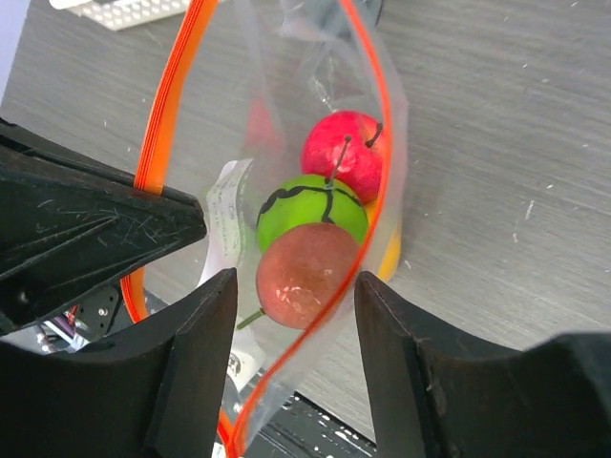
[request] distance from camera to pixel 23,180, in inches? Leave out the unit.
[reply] 5
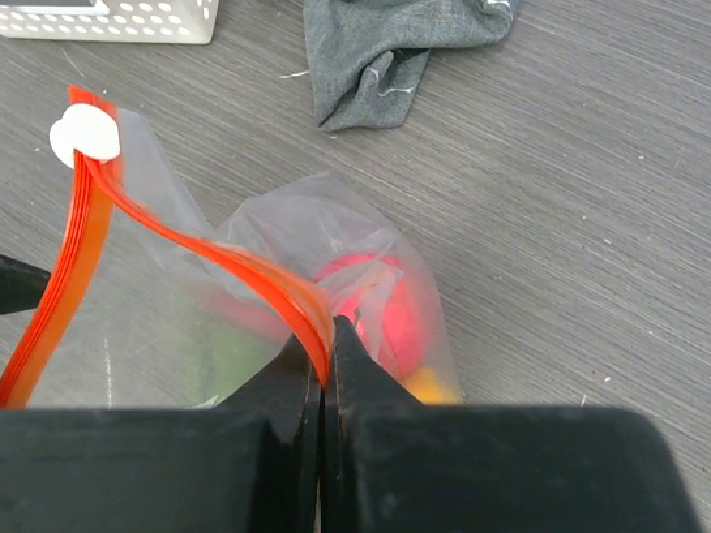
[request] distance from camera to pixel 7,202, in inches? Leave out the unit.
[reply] 16
